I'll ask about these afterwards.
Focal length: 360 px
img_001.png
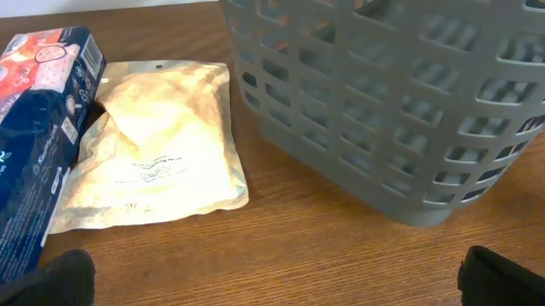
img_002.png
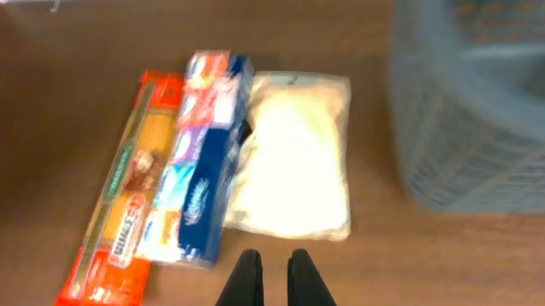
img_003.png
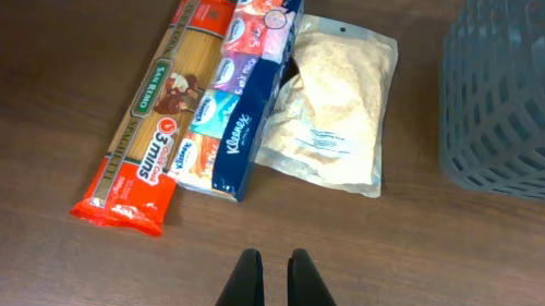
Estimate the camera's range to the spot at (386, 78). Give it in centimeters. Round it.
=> 45 centimeters
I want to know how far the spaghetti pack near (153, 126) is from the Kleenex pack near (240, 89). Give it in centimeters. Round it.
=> 10 centimeters
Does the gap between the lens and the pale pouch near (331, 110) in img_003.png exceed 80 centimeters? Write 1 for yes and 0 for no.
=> 0
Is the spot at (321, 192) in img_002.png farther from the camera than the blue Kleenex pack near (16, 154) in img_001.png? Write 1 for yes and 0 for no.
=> 1
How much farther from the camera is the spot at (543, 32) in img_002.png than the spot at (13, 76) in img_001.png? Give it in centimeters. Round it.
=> 11 centimeters
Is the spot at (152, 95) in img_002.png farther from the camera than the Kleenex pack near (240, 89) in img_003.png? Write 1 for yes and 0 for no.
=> 1
